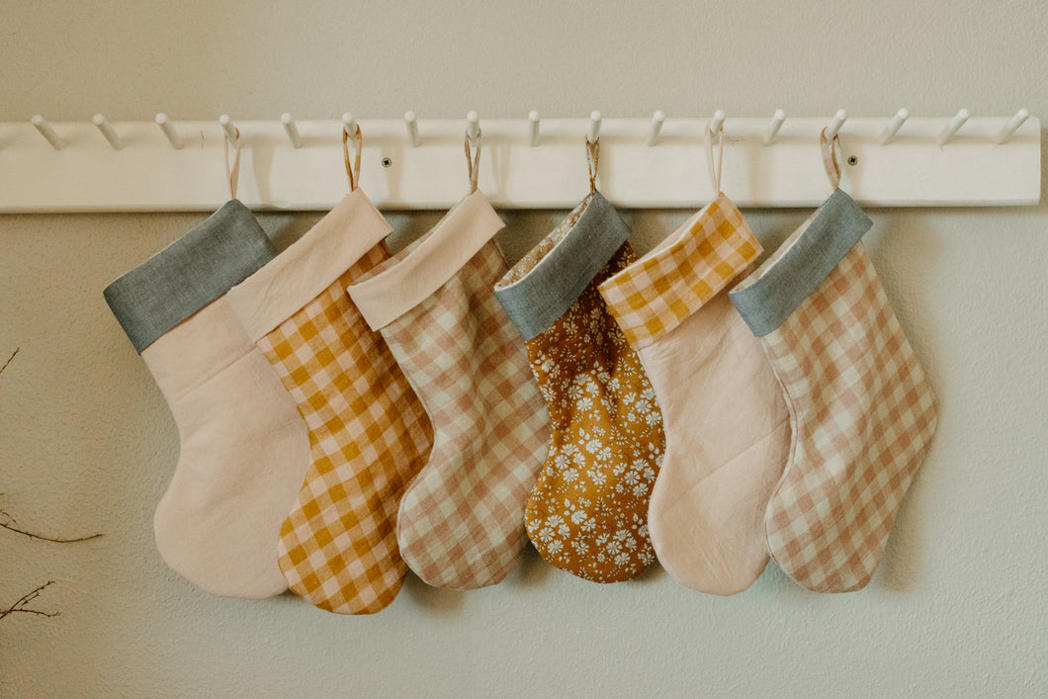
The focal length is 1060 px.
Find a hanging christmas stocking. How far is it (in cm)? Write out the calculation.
Location: (837, 397)
Opposite edges: (825, 139), (850, 589)
Apparent size = √((850 − 825)² + (589 − 139)²) = 451 px
Actual size ≈ 46.7 cm
Depth = focal length × actual size ÷ apparent size = 1060 × 46.7 ÷ 451 = 109.8 cm
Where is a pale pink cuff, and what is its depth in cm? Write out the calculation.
Location: (307, 265)
Opposite edges: (240, 321), (377, 209)
Apparent size = √((377 − 240)² + (321 − 209)²) = 177 px
Actual size ≈ 17.8 cm
Depth = focal length × actual size ÷ apparent size = 1060 × 17.8 ÷ 177 = 106.6 cm
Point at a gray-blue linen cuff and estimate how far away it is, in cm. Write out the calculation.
Location: (190, 275)
Opposite edges: (121, 323), (257, 224)
Apparent size = √((257 − 121)² + (323 − 224)²) = 168 px
Actual size ≈ 17.2 cm
Depth = focal length × actual size ÷ apparent size = 1060 × 17.2 ÷ 168 = 108.5 cm
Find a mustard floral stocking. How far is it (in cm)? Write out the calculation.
Location: (587, 399)
Opposite edges: (571, 214), (606, 581)
Apparent size = √((606 − 571)² + (581 − 214)²) = 369 px
Actual size ≈ 38.3 cm
Depth = focal length × actual size ÷ apparent size = 1060 × 38.3 ÷ 369 = 110.0 cm
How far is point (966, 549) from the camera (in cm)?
121.1
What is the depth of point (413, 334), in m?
1.06
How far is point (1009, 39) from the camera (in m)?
1.16
